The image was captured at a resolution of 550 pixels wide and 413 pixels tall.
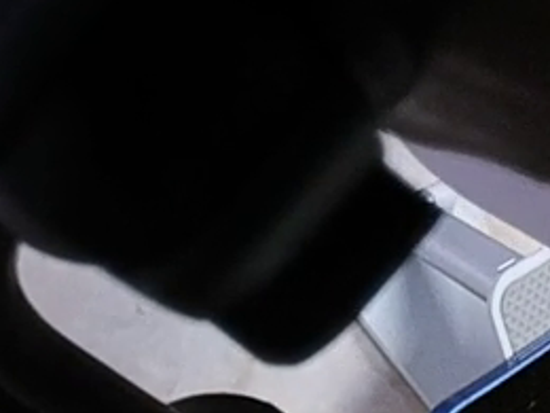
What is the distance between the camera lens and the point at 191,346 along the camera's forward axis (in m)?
0.256

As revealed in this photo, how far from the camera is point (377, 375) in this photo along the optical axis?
9.90 inches

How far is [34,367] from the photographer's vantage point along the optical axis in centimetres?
6.4

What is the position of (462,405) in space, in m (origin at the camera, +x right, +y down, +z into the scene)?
(0.046, 0.050, 0.178)

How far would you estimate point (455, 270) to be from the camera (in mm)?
242

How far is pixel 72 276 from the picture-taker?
0.275 metres

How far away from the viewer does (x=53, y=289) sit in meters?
0.271

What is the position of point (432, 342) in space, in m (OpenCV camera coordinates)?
(0.054, 0.047, 0.252)

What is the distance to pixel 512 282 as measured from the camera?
194mm

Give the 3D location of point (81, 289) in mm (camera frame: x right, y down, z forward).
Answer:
(-71, 31, 271)

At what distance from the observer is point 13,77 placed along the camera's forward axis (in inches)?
1.96

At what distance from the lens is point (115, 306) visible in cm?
26.7

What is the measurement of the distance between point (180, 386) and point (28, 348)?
0.189 meters
